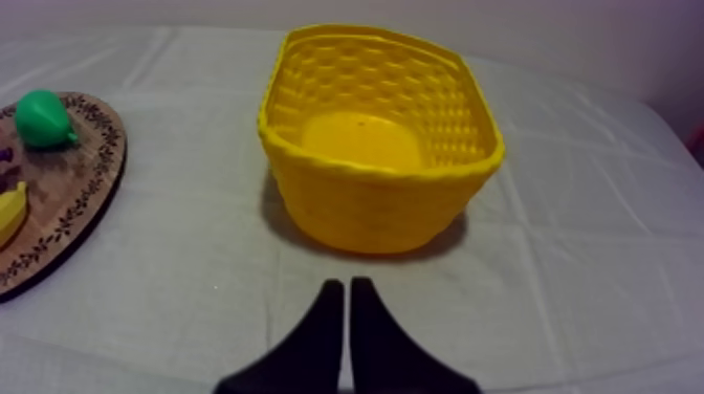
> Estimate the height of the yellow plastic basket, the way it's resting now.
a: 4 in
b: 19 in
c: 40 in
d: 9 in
a
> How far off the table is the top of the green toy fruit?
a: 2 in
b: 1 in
a
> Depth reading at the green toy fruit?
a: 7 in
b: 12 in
b
